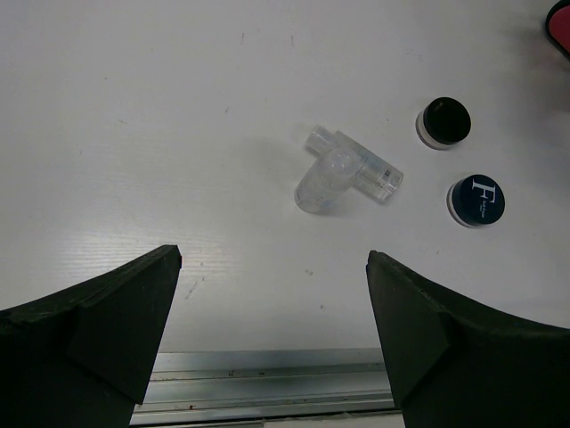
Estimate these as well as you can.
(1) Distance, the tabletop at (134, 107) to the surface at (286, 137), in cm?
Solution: 17.5 cm
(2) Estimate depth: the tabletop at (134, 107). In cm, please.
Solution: 39.0 cm
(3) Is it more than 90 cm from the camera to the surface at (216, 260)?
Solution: no
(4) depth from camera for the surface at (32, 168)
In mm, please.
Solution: 357 mm
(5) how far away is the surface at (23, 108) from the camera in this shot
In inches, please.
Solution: 14.5 in
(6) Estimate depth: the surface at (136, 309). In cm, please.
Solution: 10.7 cm
